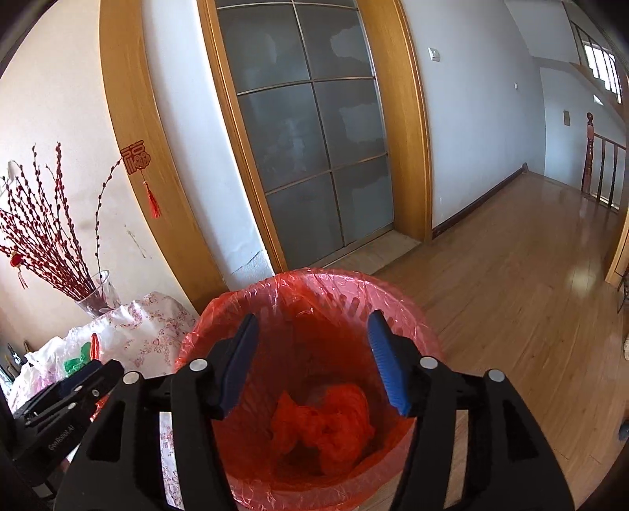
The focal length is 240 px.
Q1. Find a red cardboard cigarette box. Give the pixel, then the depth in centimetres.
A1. not in view

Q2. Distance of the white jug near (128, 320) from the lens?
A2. no white jug in view

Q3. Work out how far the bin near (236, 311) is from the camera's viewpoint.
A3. approx. 30.2 cm

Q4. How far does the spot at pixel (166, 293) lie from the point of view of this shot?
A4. approx. 79.1 cm

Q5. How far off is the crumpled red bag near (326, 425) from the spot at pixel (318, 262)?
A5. approx. 119.7 cm

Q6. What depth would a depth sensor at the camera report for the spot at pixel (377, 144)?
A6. approx. 134.2 cm

